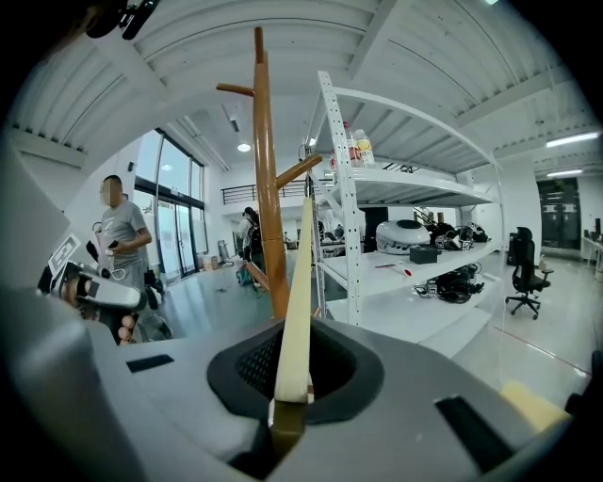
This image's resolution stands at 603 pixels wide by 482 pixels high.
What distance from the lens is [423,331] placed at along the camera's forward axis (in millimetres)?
569

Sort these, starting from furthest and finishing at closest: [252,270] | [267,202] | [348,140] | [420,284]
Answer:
[420,284] → [348,140] → [252,270] → [267,202]

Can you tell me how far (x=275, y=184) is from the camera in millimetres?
192

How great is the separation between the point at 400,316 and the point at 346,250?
27.94 inches

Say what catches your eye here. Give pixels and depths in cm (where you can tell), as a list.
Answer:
- pale wooden clothes hanger (300, 274)
- black box (423, 253): 58.1 cm

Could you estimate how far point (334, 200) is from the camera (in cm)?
60.8

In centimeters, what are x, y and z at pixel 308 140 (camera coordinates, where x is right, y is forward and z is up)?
(4.1, 86.1, 72.8)

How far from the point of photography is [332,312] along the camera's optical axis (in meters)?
0.947

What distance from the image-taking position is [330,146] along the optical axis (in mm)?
875

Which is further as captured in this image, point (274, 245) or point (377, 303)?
point (377, 303)

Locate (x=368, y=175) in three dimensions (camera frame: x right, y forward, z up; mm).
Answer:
(232, 443, 243)

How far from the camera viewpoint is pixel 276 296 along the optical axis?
0.197 m

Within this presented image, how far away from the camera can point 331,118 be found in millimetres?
417

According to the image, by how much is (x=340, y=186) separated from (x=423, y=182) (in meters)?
0.406

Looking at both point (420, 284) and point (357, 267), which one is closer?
point (357, 267)

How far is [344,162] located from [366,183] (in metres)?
0.116

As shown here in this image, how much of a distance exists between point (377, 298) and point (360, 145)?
3.465 ft

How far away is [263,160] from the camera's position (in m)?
0.185
